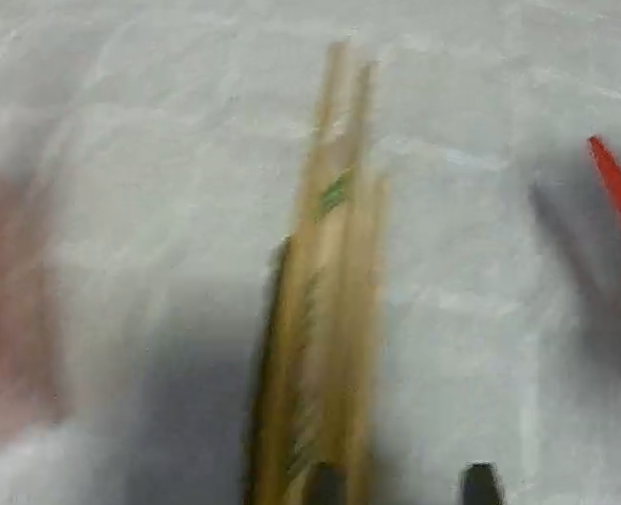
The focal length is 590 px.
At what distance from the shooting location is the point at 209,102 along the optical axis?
26.3 centimetres

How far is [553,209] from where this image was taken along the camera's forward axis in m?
0.24

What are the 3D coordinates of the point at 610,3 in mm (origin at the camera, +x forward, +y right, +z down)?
(332, 191, -176)

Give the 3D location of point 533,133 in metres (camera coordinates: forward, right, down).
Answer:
(0.264, 0.105, -0.060)

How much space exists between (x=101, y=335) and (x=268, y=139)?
0.355 ft

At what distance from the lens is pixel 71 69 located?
10.78 inches

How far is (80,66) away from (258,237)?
0.14m

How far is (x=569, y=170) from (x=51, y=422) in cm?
24.1

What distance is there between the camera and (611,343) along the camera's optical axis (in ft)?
0.68

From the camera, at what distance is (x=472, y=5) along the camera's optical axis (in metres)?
0.31

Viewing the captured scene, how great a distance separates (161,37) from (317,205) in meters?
0.14

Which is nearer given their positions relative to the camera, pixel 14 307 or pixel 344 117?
pixel 14 307

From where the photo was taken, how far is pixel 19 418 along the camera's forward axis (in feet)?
0.55

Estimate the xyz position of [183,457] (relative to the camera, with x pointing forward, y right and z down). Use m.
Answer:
(0.183, -0.044, 0.067)

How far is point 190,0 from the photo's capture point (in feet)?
0.99

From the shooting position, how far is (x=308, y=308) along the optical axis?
0.681 ft

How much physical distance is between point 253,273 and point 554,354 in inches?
4.66

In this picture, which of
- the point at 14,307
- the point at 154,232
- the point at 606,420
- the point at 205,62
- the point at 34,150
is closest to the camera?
the point at 14,307

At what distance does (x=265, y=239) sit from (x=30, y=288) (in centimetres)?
9.1

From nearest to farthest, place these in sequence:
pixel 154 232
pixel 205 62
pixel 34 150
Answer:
pixel 154 232 < pixel 34 150 < pixel 205 62

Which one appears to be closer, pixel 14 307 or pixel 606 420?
pixel 14 307

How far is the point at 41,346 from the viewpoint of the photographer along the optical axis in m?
0.19

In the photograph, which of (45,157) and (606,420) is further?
(45,157)
